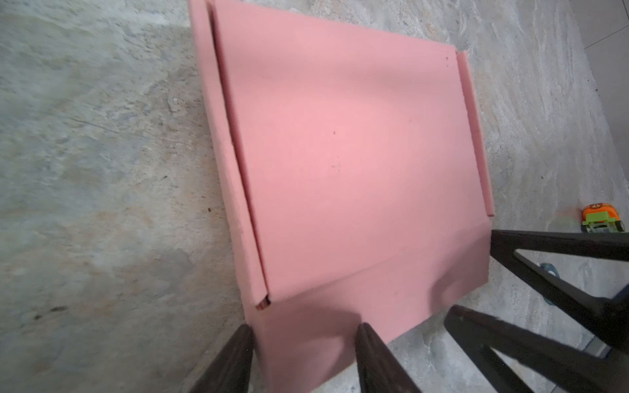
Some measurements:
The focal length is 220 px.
Question: Is pixel (301, 31) nearer the camera than pixel (165, 58) is?
Answer: yes

Question: Please report the distance between the lens and pixel (562, 237). Measure in centimetres. Tell me briefly.
Answer: The depth of pixel (562, 237) is 11.9 cm.

Question: If I'm looking through this camera, how far away is pixel (474, 322) in centimetres? Tell me briefly.
Answer: Along the camera's viewing axis, pixel (474, 322) is 9.7 cm out.

Question: Please determine how far apart pixel (87, 313) and pixel (562, 237) are. Measure in centimetres. Tell me briefly.
Answer: Measured point to point, pixel (87, 313) and pixel (562, 237) are 23.0 cm apart.

Question: What distance separates pixel (87, 313) from the camera in centimetres? Tell me briefly.
Answer: The camera sees pixel (87, 313) at a depth of 8.7 cm.

Question: Distance of pixel (366, 79) from the lens in centimetres? Tell me briefly.
Answer: Measured from the camera, pixel (366, 79) is 10.5 cm away.

